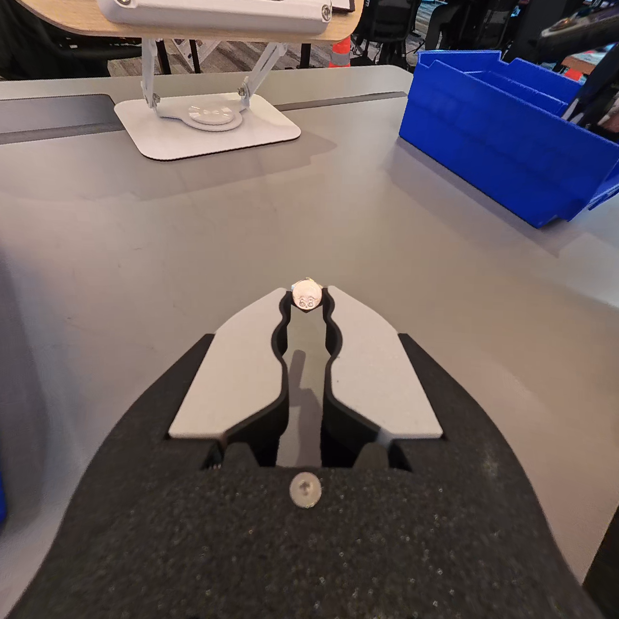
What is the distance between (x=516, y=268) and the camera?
0.945 ft

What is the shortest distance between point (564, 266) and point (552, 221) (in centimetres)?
9.4

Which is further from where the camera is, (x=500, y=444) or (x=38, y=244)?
(x=38, y=244)

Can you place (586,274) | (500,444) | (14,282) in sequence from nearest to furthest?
(500,444), (14,282), (586,274)

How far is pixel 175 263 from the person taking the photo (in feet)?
0.751

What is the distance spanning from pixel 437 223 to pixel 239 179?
0.804 feet

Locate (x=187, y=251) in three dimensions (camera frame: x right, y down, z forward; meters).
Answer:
(-0.112, -0.053, 0.238)

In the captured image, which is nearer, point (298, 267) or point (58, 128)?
point (298, 267)

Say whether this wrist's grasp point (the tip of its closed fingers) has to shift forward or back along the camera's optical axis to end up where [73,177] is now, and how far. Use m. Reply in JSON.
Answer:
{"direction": "forward", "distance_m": 0.131}

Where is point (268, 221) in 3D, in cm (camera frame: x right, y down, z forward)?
(-4.3, -9.4, 27.7)

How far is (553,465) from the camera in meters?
0.176

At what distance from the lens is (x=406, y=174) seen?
1.224ft

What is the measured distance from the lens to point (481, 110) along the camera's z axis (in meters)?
0.325

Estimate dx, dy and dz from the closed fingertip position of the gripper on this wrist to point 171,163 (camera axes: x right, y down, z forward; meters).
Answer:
(-0.164, -0.164, 0.167)

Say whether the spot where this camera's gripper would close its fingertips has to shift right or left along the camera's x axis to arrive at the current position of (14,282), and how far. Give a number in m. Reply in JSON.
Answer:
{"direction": "left", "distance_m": 0.224}

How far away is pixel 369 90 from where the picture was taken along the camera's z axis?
1.800ft

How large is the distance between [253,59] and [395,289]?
3642 mm

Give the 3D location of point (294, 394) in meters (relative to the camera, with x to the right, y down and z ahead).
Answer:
(-0.010, 0.059, 0.180)

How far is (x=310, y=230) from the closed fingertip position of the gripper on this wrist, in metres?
0.154

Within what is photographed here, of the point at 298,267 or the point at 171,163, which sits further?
the point at 171,163

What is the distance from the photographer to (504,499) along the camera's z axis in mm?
51

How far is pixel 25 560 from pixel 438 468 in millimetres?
191

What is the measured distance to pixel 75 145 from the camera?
0.306 m

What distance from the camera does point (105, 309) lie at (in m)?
0.196

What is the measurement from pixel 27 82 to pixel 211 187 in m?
0.357

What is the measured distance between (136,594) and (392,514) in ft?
0.135

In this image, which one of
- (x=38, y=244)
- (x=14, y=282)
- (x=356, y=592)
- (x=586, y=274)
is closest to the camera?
(x=356, y=592)
